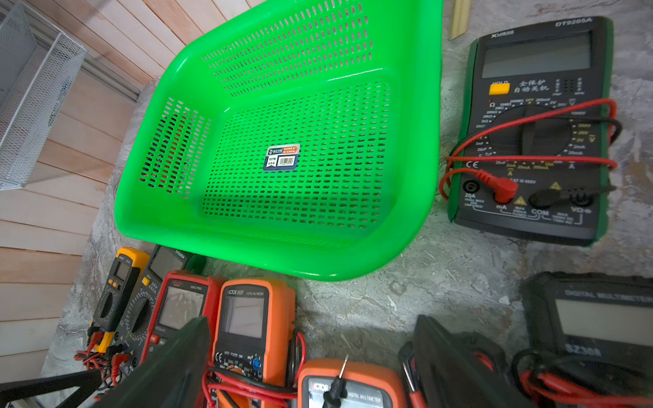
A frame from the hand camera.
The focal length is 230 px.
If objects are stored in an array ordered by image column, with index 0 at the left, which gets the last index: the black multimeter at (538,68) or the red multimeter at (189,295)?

The black multimeter.

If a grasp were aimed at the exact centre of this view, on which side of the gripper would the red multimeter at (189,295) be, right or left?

Left.

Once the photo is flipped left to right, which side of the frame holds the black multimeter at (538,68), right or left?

Left.

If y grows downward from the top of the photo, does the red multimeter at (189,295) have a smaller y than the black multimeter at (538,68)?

No.

